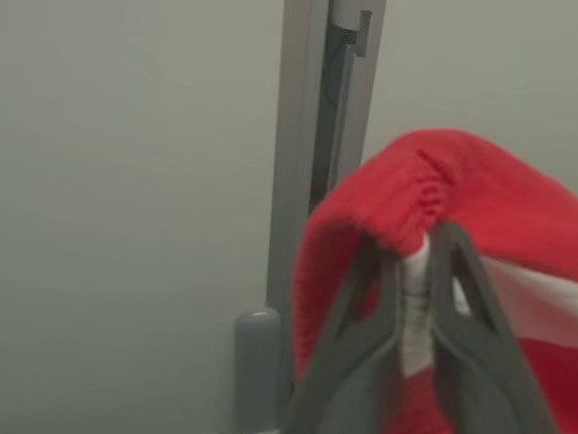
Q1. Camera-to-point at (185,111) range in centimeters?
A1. 46.3

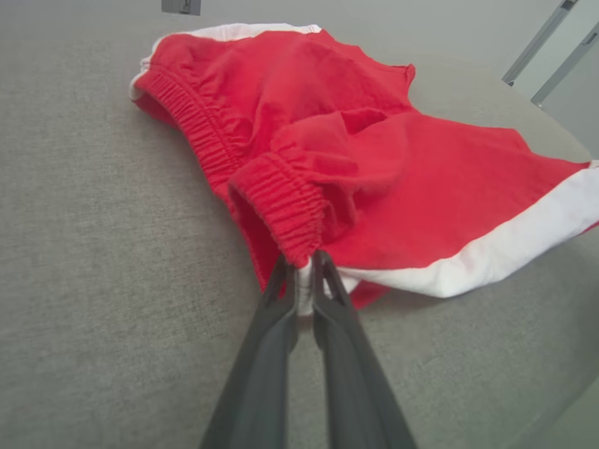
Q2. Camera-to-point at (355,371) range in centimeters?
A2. 6.2

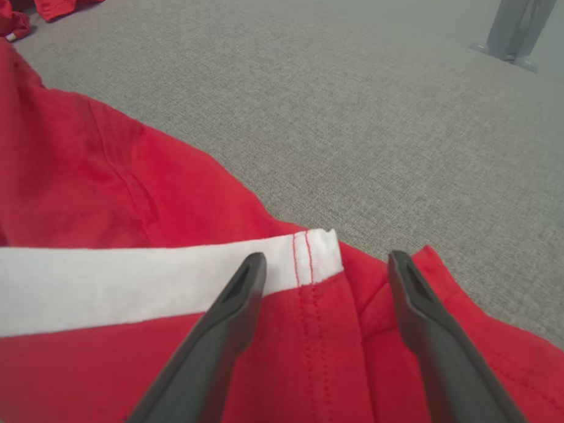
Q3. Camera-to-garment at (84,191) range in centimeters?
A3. 14.7

